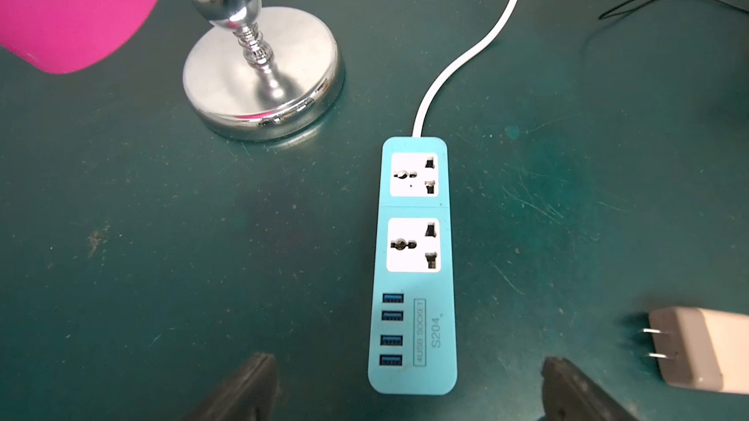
**Question:** What's the power strip's width?
(1) 31 mm (2) 47 mm
**Answer:** (2) 47 mm

**Question:** Check the length of the power strip.
(1) 152 mm (2) 256 mm (3) 431 mm
**Answer:** (1) 152 mm

**Question:** When you look at this picture and think about how far things are from the camera, which would you say is nearer, the bench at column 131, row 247 or the power strip?
(1) the bench (2) the power strip
**Answer:** (2) the power strip

